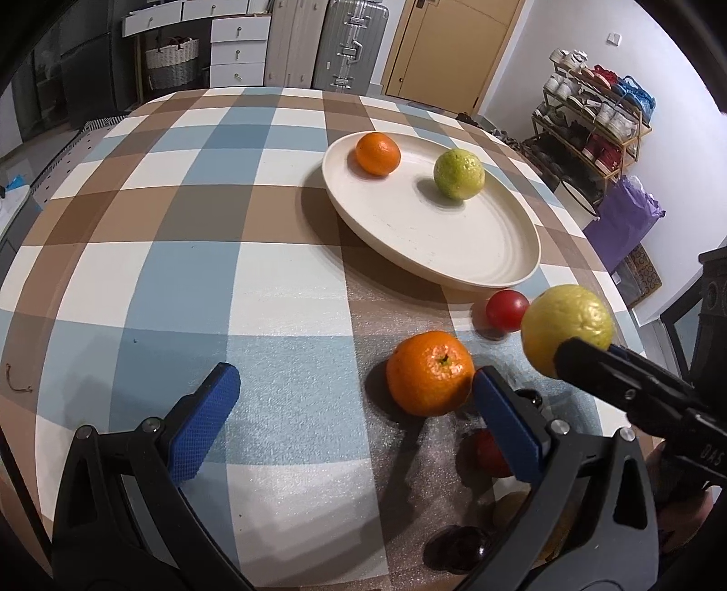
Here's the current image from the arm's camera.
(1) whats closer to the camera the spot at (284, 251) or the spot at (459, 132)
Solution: the spot at (284, 251)
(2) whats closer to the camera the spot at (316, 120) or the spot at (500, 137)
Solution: the spot at (316, 120)
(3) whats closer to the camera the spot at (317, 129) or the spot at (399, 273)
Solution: the spot at (399, 273)
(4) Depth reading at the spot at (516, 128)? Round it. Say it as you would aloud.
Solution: eighty-one inches
